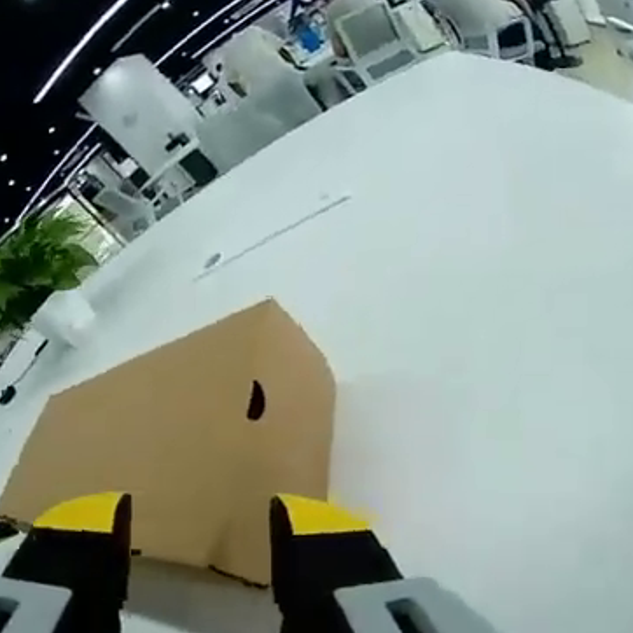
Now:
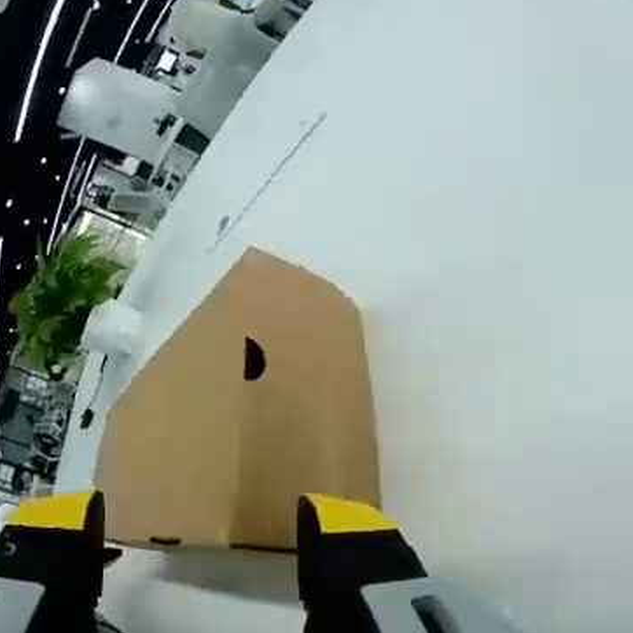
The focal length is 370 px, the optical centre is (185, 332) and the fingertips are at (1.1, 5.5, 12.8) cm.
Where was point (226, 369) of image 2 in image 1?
[225, 402]
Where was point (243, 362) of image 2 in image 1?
[248, 402]
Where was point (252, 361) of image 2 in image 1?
[255, 402]
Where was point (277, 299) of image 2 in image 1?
[282, 354]
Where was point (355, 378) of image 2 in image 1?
[325, 442]
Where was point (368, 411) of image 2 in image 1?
[327, 474]
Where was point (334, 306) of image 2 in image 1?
[321, 374]
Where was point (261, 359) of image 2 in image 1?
[262, 403]
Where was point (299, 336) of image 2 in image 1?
[292, 392]
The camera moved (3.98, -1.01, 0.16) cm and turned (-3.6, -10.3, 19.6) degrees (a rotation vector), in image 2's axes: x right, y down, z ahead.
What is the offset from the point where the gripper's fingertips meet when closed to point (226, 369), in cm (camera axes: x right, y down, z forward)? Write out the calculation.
Match in image 1: (225, 402)
Lens distortion: small
With the camera's turn undone = (225, 402) rotated by (3.6, 10.3, -19.6) degrees = (311, 351)
Shift in x = 311 - 226 = 85 px
Pixels from centre = 311 - 185 = 126 px
Depth = (focal length · move right - pixels from centre · move ahead) / shift = (370 · 3.98 - 126 · 0.16) / 85 = (1472.6 - 20.16) / 85 = 1452.44 / 85 = 17.1 cm
Right of the camera = (x - centre x) · depth / focal length = (226 - 185) · 17.1 / 370 = 1.9 cm
Down from the camera = (y - centre y) · depth / focal length = (369 - 332) · 17.1 / 370 = 1.7 cm
Offset = (right, down, depth) - fingertips = (1.9, 1.7, 17.1) - (1.1, 5.5, 12.8) = (0.8, -3.8, 4.3) cm
Between the fingers? no
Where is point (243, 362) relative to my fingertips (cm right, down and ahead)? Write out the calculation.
Match in image 1: (248, 402)
Lens distortion: small
With the camera's turn undone = (248, 402) rotated by (3.6, 10.3, -19.6) degrees = (335, 344)
Shift in x = 335 - 243 = 92 px
Pixels from centre = 335 - 185 = 150 px
Depth = (focal length · move right - pixels from centre · move ahead) / shift = (370 · 3.98 - 150 · 0.16) / 92 = (1472.6 - 24) / 92 = 1448.6 / 92 = 15.7 cm
Right of the camera = (x - centre x) · depth / focal length = (243 - 185) · 15.7 / 370 = 2.5 cm
Down from the camera = (y - centre y) · depth / focal length = (362 - 332) · 15.7 / 370 = 1.3 cm
Offset = (right, down, depth) - fingertips = (2.5, 1.3, 15.7) - (1.1, 5.5, 12.8) = (1.4, -4.2, 2.9) cm
Between the fingers? no
